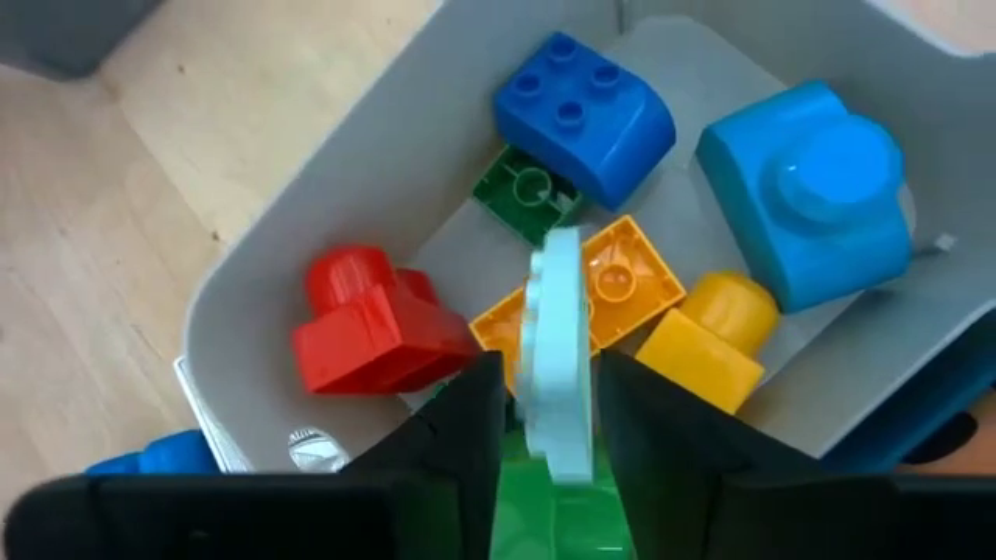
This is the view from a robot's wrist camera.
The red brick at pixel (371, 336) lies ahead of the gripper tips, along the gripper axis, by 2 cm.
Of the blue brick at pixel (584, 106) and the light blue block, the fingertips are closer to the light blue block.
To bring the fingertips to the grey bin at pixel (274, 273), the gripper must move 7 cm to the left, 1 cm up and 4 cm forward.
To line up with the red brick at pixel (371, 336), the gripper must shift left.
